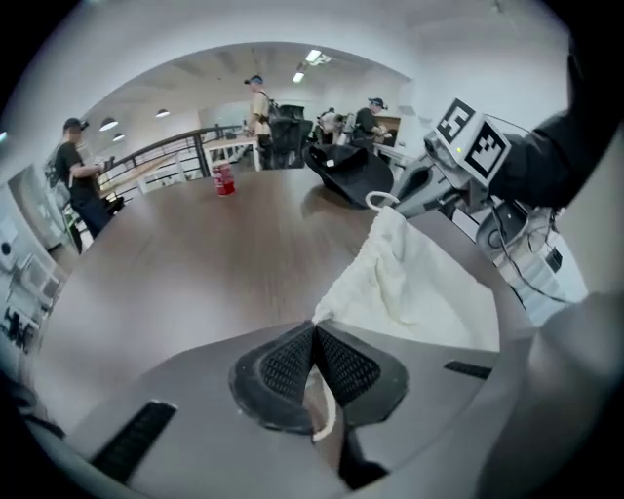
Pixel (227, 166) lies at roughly 31.1 cm from the camera.
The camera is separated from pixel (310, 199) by 35.6 cm.
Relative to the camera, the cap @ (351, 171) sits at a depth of 41.6 cm.
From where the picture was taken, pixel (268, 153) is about 155.7 cm away.
